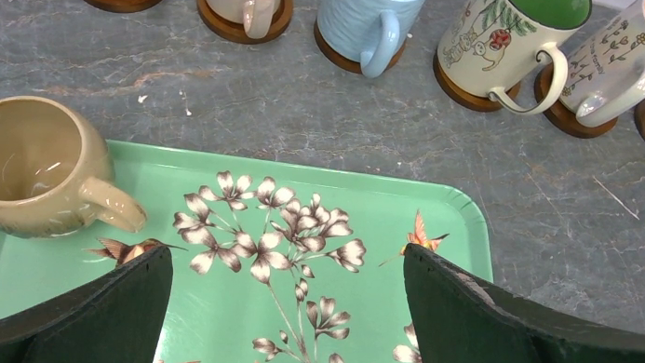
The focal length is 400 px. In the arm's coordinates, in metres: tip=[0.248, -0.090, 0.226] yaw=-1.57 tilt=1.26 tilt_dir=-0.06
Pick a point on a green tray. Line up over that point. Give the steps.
Green tray: pixel (236, 324)
Spot straight below the gripper: (243, 316)
Gap right in the image ≈ -0.006 m
Gap up in the image ≈ -0.007 m
Image right, in the arm's axes = (cos(yaw), sin(yaw)) = (cos(-1.57), sin(-1.57)) = (0.001, -1.000)
Image up, in the arm's axes = (-sin(yaw), cos(yaw)) = (1.000, 0.001)
Move = gap right · image right + gap up · image up = -0.006 · (0.001, -1.000) + (-0.007) · (1.000, 0.001) = (-0.007, 0.006) m
Goal = tip + move = (0.248, -0.090) + (-0.007, 0.006) = (0.241, -0.084) m
Distance to move = √((-0.007)² + 0.006²) = 0.009 m
Lined up before moving (within 0.02 m)? 0.009 < 0.02, so yes
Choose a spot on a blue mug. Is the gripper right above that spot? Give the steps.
Blue mug: pixel (368, 10)
Spot straight below the gripper: (243, 316)
Gap right in the image ≈ 0.102 m
Gap up in the image ≈ 0.275 m
Image right, in the arm's axes = (cos(yaw), sin(yaw)) = (cos(-1.57), sin(-1.57)) = (0.001, -1.000)
Image up, in the arm's axes = (-sin(yaw), cos(yaw)) = (1.000, 0.001)
Move = gap right · image right + gap up · image up = 0.102 · (0.001, -1.000) + 0.275 · (1.000, 0.001) = (0.275, -0.102) m
Goal = tip + move = (0.248, -0.090) + (0.275, -0.102) = (0.523, -0.192) m
Distance to move = √(0.275² + (-0.102)²) = 0.293 m
Lined up (within 0.02 m)? 0.293 ≥ 0.02, so no
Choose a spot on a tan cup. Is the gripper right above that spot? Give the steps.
Tan cup: pixel (28, 161)
Spot straight below the gripper: (243, 316)
Gap right in the image ≈ -0.185 m
Gap up in the image ≈ 0.119 m
Image right, in the arm's axes = (cos(yaw), sin(yaw)) = (cos(-1.57), sin(-1.57)) = (0.001, -1.000)
Image up, in the arm's axes = (-sin(yaw), cos(yaw)) = (1.000, 0.001)
Move = gap right · image right + gap up · image up = -0.185 · (0.001, -1.000) + 0.119 · (1.000, 0.001) = (0.119, 0.185) m
Goal = tip + move = (0.248, -0.090) + (0.119, 0.185) = (0.367, 0.095) m
Distance to move = √(0.119² + 0.185²) = 0.220 m
Lined up (within 0.02 m)? 0.220 ≥ 0.02, so no
